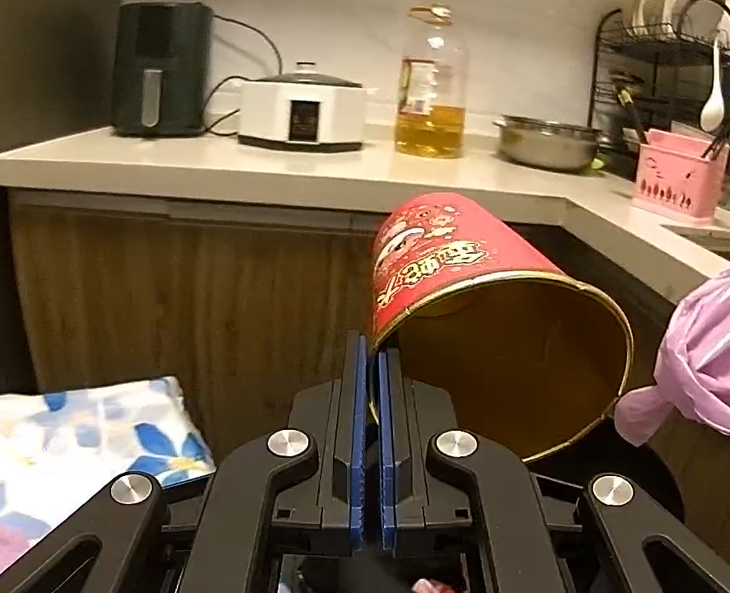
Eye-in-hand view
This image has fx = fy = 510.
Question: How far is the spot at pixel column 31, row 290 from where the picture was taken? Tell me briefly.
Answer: Roughly 77.8 centimeters.

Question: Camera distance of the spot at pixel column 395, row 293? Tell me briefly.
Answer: Approximately 12.4 centimeters.

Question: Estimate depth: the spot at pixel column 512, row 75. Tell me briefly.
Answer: Its depth is about 120.4 centimeters.

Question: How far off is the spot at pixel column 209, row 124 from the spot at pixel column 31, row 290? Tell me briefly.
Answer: Straight line: 58.2 centimeters.

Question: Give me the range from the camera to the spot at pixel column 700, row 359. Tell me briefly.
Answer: It's roughly 12.5 centimeters from the lens.

